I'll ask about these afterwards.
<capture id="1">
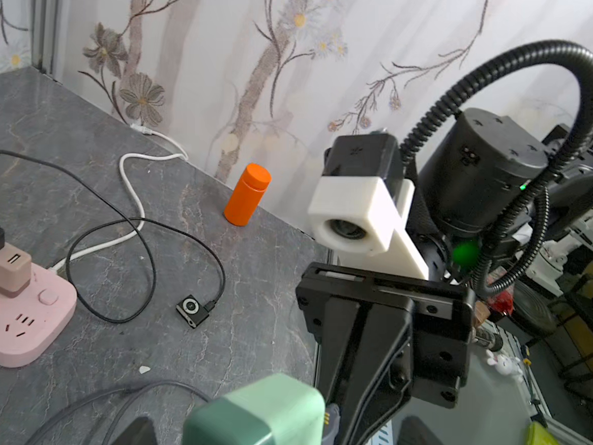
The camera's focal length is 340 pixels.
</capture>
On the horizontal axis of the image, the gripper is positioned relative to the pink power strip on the right.
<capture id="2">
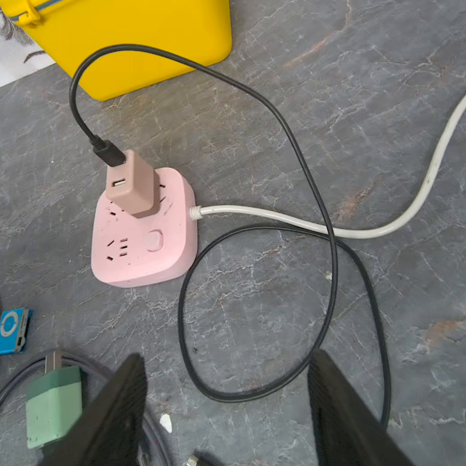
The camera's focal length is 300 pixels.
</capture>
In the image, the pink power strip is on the left.
